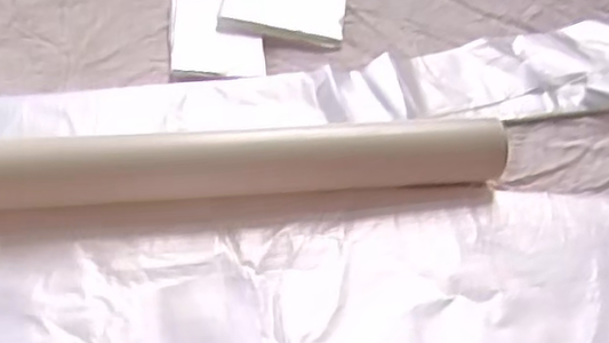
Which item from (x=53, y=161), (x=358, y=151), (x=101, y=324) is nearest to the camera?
(x=101, y=324)

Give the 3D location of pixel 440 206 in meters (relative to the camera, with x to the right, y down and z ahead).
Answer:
(0.081, 0.021, 0.438)

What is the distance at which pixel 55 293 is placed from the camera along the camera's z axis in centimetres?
36.7

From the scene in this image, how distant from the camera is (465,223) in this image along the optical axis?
1.404ft

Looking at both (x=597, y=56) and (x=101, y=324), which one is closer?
(x=101, y=324)

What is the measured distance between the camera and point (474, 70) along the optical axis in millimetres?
513

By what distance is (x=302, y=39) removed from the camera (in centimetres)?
51.9

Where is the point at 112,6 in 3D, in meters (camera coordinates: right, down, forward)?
(-0.140, -0.121, 0.525)

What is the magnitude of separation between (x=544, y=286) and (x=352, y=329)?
0.373ft

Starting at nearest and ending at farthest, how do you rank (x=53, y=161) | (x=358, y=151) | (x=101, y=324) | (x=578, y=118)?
(x=101, y=324) → (x=53, y=161) → (x=358, y=151) → (x=578, y=118)

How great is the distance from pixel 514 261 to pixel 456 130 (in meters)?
0.083

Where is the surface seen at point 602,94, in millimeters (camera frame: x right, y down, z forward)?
(201, -52, 507)

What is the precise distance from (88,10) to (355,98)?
0.207 m

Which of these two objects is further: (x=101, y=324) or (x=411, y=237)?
(x=411, y=237)

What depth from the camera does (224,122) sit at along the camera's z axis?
1.506ft

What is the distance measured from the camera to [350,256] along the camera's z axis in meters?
0.406

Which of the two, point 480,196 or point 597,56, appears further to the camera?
point 597,56

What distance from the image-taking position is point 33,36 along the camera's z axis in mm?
497

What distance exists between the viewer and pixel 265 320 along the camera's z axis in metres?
0.378

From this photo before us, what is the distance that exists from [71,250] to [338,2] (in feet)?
0.918

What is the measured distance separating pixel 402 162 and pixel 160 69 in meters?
0.175

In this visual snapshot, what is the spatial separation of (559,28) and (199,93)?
0.278 m

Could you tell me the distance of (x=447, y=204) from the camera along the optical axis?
439 mm
